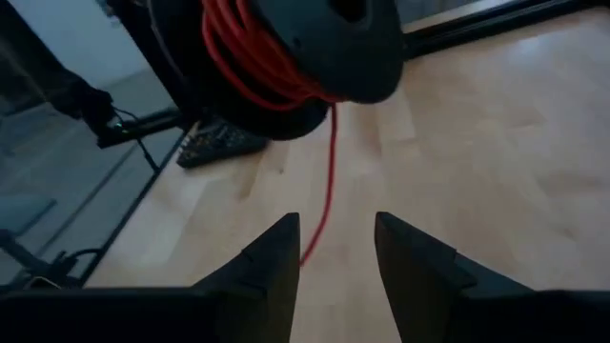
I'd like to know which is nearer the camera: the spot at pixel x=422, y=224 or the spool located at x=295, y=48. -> spool located at x=295, y=48
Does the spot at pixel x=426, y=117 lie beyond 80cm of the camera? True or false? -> False
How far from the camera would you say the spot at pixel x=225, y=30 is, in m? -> 0.079
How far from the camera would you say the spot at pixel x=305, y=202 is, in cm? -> 35.5
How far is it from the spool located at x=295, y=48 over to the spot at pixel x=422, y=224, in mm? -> 245
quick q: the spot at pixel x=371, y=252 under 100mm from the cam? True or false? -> False
